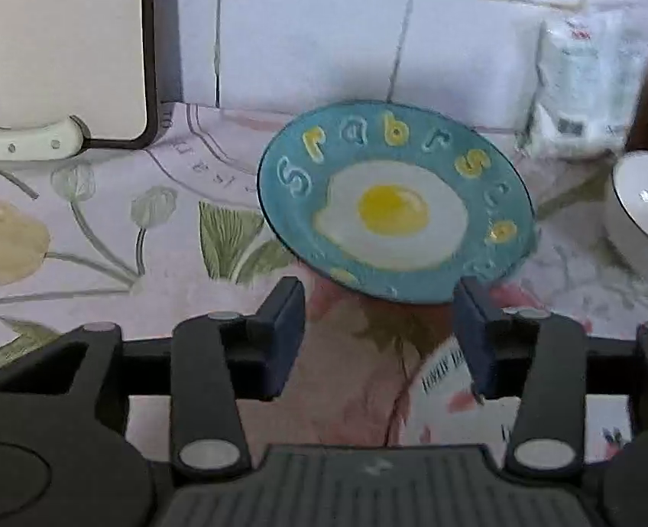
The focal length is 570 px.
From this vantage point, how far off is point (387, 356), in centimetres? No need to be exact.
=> 35 centimetres.
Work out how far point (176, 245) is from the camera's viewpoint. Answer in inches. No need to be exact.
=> 15 inches.
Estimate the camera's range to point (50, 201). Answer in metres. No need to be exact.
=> 0.39 metres.
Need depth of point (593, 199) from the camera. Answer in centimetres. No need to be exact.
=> 46 centimetres.
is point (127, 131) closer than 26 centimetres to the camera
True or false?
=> False.
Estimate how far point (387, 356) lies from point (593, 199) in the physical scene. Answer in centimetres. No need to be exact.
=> 25 centimetres.
